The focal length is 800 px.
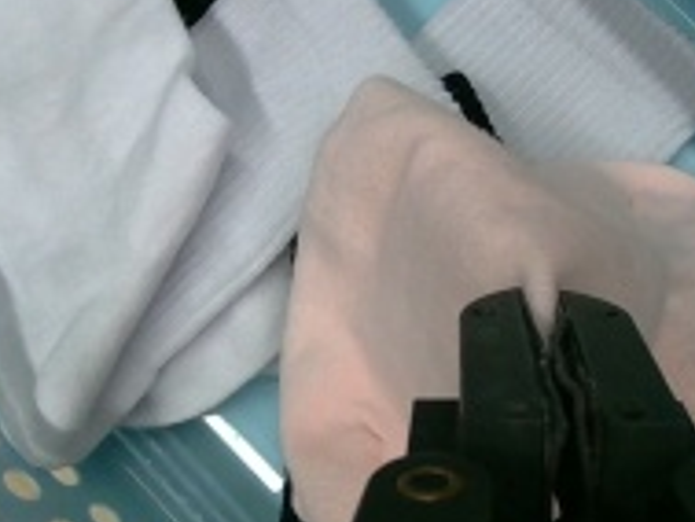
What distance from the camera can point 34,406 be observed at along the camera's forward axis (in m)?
0.19

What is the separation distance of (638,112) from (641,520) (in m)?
0.14

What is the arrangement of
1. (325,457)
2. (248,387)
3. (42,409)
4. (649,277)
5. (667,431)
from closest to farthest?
1. (667,431)
2. (649,277)
3. (325,457)
4. (42,409)
5. (248,387)

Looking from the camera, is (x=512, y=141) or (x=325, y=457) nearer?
(x=325, y=457)

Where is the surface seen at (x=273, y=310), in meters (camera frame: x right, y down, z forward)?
(-0.017, 0.012, 0.196)

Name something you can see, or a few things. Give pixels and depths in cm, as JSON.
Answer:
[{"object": "pale pink sock", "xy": [428, 237], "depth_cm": 13.2}]

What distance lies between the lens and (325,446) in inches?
6.15

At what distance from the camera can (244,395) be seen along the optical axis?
0.21m

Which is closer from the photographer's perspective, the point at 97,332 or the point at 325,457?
the point at 325,457

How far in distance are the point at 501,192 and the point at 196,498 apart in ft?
0.42

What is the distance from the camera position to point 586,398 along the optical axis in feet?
0.27

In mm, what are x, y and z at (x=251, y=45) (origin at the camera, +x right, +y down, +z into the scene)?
(-22, -53, 205)

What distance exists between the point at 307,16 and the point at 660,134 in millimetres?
91

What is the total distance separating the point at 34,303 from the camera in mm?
197

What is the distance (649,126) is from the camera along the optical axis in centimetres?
19.3

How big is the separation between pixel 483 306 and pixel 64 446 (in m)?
0.12

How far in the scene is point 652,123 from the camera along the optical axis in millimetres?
193

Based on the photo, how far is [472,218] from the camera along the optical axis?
122mm
